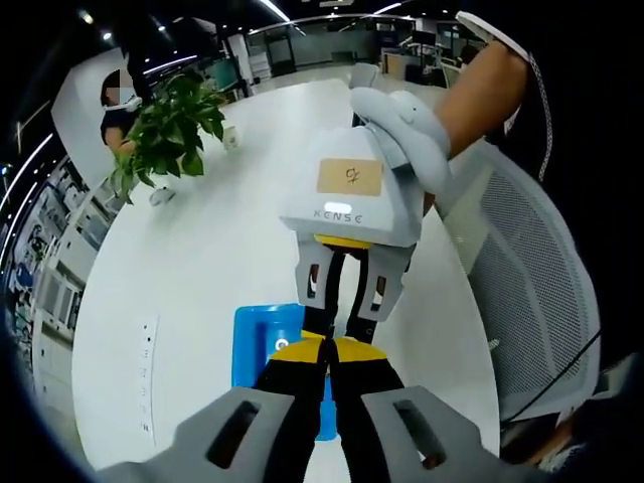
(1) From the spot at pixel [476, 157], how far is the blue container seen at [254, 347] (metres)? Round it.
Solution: about 0.46 metres
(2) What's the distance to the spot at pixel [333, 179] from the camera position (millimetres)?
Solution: about 80 millimetres
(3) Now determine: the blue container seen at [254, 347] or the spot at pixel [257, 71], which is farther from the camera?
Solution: the spot at pixel [257, 71]
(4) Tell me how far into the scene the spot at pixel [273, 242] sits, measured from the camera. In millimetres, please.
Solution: about 377 millimetres
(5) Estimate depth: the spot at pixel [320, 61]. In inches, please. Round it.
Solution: about 176 inches
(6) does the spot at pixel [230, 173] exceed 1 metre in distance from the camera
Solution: no
